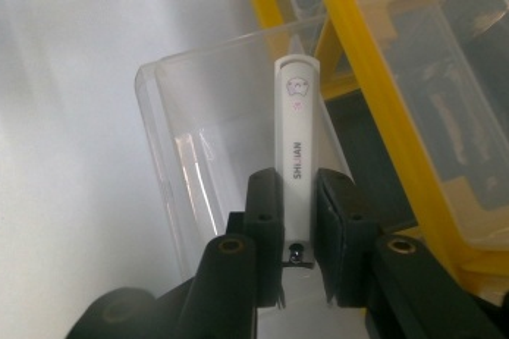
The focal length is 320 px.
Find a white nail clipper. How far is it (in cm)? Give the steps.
Location: (297, 68)
Edge pixels: (297, 55), (297, 264)
Size in pixels = 264 - 55 = 209 px
Physical size ~ 5.9 cm
Depth = focal length * physical size / size in pixels = 320 * 5.9 / 209 = 9.0 cm
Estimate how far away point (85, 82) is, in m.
0.250
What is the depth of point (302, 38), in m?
0.157
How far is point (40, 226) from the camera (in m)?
0.226
